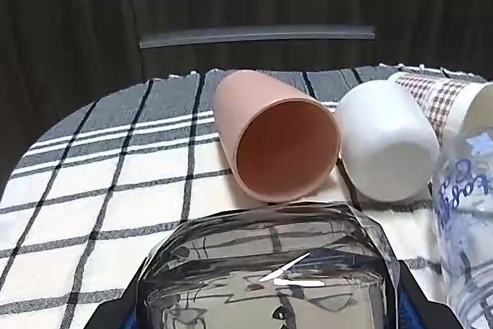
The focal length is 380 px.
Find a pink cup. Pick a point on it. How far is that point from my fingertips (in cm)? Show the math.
Where the fingertips would meet: pixel (273, 268), depth ~ 13.1 cm
Pink cup: pixel (279, 140), depth ~ 27.8 cm
Ahead = object depth - fingertip depth = 27.8 - 13.1 = 14.7 cm
Right of the fingertips ~ 0.4 cm
Down from the fingertips ~ -5.5 cm
Total distance = sqrt(ahead**2 + right**2 + down**2) = sqrt(14.7**2 + 0.4**2 + (-5.5)**2) = 15.7 cm
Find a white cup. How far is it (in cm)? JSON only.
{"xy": [388, 140], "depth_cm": 22.9}
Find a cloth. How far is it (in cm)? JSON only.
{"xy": [137, 162], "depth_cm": 31.1}
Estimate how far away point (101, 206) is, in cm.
26.2
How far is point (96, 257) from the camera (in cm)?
21.9
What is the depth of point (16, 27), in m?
0.859
